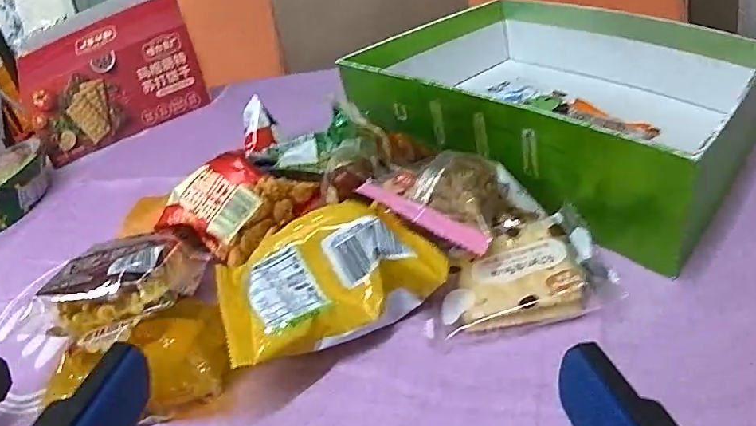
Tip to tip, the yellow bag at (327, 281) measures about 0.102 metres.
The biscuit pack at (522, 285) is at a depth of 0.210 metres.
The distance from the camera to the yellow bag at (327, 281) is 0.218 metres.
